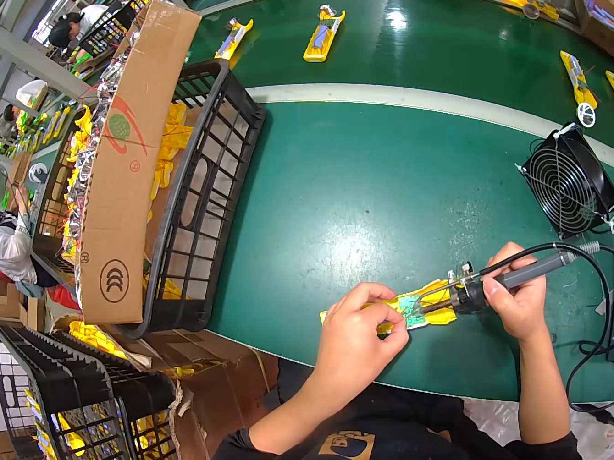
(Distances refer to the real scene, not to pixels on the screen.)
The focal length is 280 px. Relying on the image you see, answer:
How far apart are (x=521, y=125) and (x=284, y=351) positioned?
496 mm

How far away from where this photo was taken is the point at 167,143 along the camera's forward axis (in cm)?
45.0

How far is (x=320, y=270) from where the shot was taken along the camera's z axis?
37.1 centimetres

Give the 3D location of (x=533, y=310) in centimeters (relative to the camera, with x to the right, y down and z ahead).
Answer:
(20.7, 6.9, 18.7)

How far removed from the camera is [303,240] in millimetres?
388

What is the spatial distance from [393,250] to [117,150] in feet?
1.15

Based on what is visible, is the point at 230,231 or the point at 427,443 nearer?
the point at 427,443

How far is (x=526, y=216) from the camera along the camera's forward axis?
29.8cm

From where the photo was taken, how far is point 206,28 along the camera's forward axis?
0.81 m

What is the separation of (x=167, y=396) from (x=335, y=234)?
0.39 metres

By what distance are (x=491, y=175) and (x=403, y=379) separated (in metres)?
0.30

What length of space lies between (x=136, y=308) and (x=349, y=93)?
17.23 inches

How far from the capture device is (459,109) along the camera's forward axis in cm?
36.3

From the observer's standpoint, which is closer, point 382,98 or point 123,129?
point 123,129

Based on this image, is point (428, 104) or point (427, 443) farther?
point (428, 104)

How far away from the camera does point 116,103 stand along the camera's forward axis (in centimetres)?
22.4

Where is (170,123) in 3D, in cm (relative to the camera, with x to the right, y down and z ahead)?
(-25.5, -20.5, 45.6)

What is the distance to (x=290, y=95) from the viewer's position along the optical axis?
17.80 inches

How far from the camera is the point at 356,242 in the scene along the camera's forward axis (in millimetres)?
366

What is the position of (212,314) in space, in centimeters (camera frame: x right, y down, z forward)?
(-14.6, 12.6, 39.9)

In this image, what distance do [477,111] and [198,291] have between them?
523 mm
